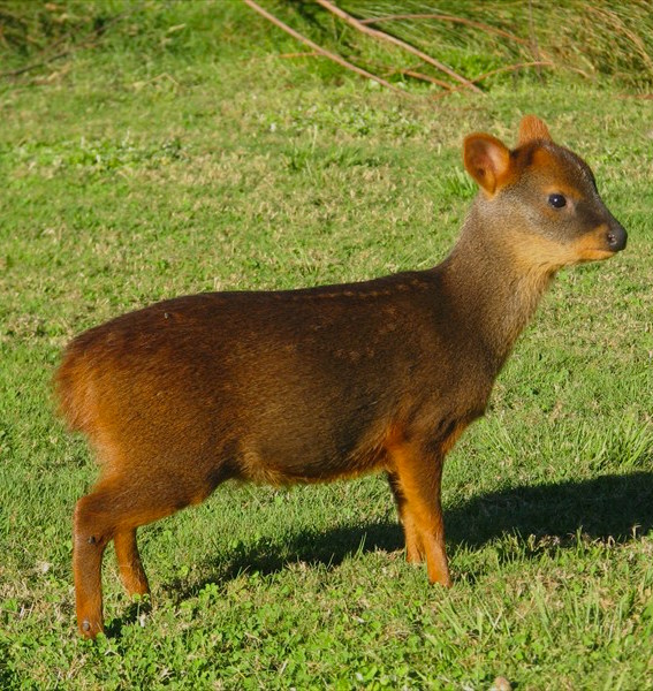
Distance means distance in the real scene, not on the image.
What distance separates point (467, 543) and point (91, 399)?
1.82 meters

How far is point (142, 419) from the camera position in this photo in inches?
179

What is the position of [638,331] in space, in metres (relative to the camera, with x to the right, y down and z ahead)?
(1.86, -0.09, 7.68)

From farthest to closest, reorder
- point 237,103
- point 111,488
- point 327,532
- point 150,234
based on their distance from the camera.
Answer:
point 237,103 > point 150,234 > point 327,532 > point 111,488

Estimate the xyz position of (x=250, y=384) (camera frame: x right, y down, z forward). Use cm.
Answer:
(-27, 14, 465)

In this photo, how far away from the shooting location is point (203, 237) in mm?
9406

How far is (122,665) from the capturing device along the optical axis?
4488 mm

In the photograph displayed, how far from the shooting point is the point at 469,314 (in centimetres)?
518

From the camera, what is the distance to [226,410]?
4609 mm

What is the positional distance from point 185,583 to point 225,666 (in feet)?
2.74

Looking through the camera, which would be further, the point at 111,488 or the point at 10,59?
the point at 10,59

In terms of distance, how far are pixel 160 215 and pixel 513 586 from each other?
5.78m

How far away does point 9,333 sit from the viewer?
8.09m

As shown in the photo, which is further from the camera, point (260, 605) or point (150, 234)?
point (150, 234)

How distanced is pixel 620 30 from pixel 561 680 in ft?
30.0

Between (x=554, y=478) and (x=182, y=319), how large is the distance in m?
2.29

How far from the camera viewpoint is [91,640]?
464 centimetres

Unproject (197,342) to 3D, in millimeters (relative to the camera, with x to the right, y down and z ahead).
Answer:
(-467, -10, 4656)

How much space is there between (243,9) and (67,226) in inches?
186

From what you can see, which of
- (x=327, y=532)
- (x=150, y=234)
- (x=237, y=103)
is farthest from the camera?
(x=237, y=103)

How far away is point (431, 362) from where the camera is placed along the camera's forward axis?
16.3ft

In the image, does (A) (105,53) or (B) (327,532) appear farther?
(A) (105,53)

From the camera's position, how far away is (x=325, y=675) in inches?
169
